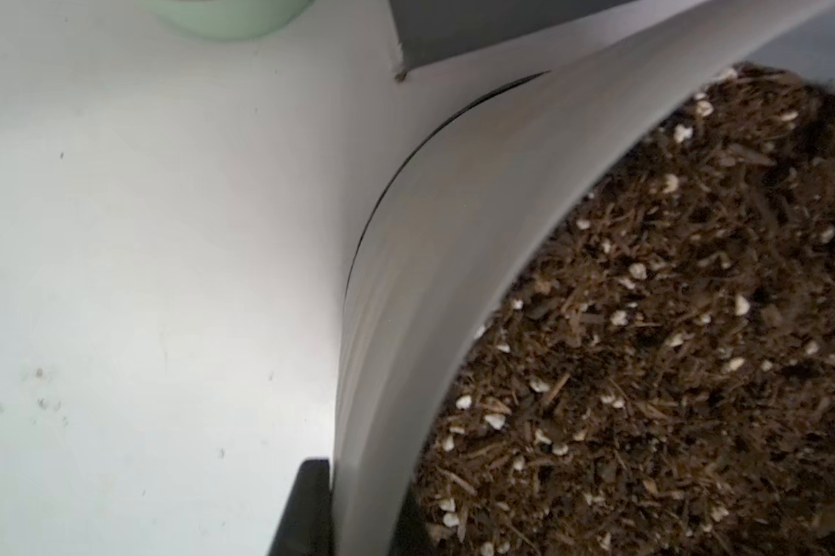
the dark potting soil offset from the fingertips along pointing direction:
0.056 meters.
hand lateral shift for the dark potting soil:
0.123 meters right.
